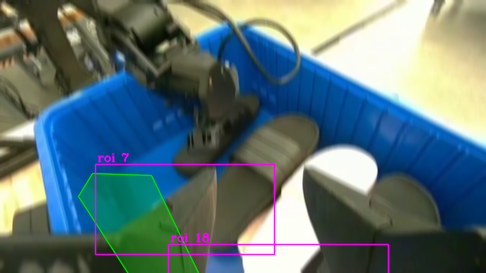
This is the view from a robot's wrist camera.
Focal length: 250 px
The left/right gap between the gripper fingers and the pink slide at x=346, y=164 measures 14.7cm to the right.
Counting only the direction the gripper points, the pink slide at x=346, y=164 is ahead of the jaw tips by 23.7cm.
